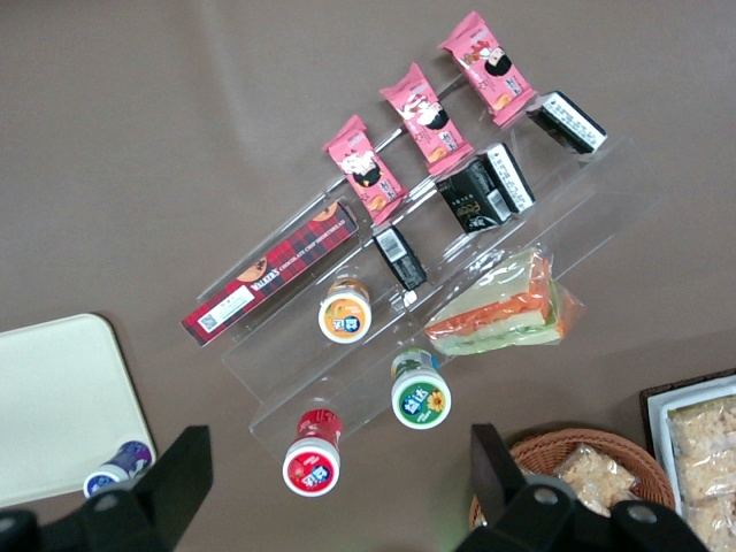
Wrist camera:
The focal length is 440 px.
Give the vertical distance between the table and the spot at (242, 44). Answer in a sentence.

It's 0.0 centimetres up.

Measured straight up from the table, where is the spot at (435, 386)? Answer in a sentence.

Its height is 23.2 centimetres.

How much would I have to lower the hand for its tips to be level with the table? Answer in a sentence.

The drop is 47.3 centimetres.

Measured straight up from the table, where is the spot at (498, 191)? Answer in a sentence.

Its height is 13.2 centimetres.

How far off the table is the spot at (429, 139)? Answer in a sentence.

It's 6.6 centimetres up.

